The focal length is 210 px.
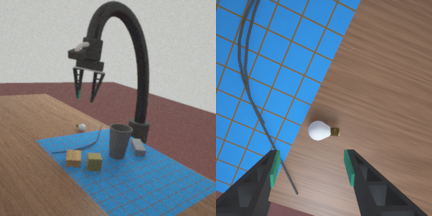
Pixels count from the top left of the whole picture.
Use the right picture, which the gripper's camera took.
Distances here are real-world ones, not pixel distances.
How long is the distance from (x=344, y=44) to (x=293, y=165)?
0.566 feet

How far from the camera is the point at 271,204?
1.19 metres

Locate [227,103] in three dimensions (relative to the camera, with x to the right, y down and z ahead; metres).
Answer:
(-0.122, -0.006, 0.260)

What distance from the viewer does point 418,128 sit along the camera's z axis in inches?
11.21

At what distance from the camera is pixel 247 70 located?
252 mm

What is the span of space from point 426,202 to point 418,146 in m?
0.09

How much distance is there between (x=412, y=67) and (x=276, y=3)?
0.18m

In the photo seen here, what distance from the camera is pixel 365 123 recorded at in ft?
0.91

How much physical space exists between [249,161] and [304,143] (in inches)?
3.15

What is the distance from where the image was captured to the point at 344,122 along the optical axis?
277 mm

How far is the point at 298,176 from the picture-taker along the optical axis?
29.2cm

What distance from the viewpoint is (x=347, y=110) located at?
0.894 feet

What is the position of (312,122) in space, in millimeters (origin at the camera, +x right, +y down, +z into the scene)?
(-16, 19, 274)

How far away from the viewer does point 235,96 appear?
258 mm

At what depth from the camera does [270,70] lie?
253 mm

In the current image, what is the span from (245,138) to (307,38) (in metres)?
0.15

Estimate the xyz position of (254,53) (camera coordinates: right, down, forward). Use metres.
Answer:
(-0.084, -0.065, 0.247)
